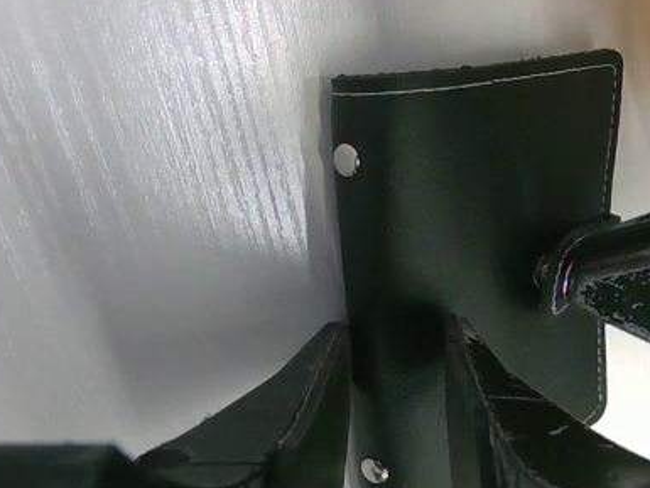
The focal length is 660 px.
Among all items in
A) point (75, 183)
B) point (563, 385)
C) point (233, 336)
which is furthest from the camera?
point (563, 385)

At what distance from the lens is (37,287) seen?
119 millimetres

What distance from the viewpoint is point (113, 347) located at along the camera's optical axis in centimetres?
12.7

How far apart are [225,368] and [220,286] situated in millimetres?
18

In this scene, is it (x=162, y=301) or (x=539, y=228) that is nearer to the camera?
(x=162, y=301)

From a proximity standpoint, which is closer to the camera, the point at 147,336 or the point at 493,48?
the point at 147,336

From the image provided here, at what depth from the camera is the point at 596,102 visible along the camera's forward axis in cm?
15.1

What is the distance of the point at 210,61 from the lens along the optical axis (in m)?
0.12

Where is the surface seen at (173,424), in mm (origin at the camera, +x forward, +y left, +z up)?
(137, 31, -37)

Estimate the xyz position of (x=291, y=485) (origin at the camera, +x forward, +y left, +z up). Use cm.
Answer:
(6.8, 0.3, -2.5)

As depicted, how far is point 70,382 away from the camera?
12.5 cm

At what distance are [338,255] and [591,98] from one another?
7.0cm

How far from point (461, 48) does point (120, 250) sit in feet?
0.29

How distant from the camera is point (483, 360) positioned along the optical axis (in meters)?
0.11

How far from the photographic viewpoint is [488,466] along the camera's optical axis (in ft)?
0.22

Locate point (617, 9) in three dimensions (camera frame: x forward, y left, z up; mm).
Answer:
(173, -80, 64)

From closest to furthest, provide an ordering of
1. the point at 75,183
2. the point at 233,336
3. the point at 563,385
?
the point at 75,183, the point at 233,336, the point at 563,385

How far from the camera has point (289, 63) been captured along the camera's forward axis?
132 millimetres

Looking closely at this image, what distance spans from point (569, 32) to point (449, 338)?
0.09 m

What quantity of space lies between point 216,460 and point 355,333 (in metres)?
0.07

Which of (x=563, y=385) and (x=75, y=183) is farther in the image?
(x=563, y=385)

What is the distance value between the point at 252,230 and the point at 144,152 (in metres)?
0.03

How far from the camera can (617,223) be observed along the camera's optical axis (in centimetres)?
15.2
